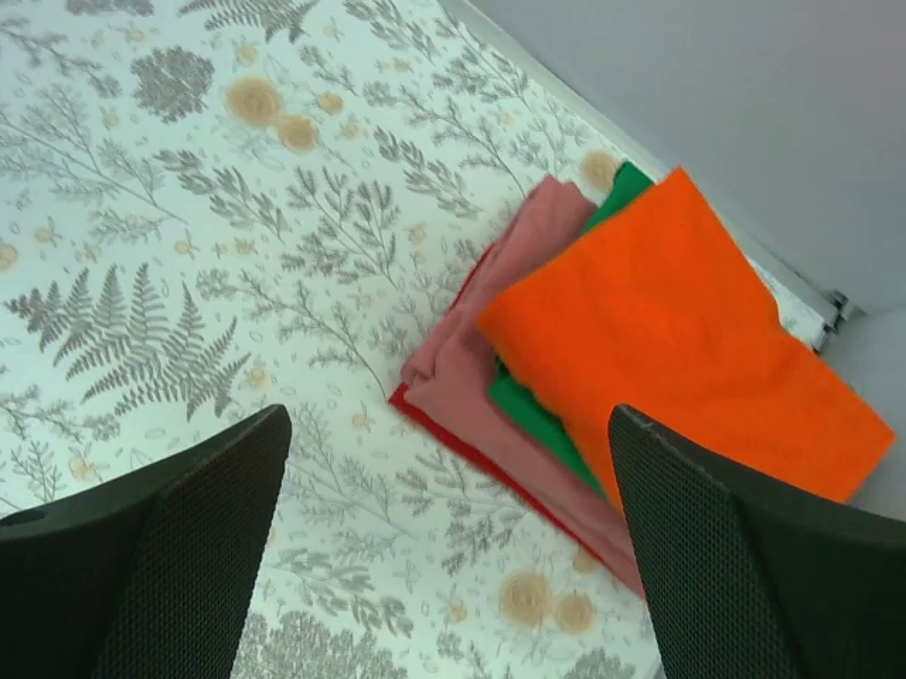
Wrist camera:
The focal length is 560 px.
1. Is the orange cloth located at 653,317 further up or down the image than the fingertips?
Up.
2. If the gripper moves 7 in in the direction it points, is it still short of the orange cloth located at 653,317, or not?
No.
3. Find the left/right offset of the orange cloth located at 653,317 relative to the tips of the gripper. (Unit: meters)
right 0.11
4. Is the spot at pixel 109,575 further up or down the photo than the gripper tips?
Down.
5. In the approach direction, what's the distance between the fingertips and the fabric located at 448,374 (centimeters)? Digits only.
12
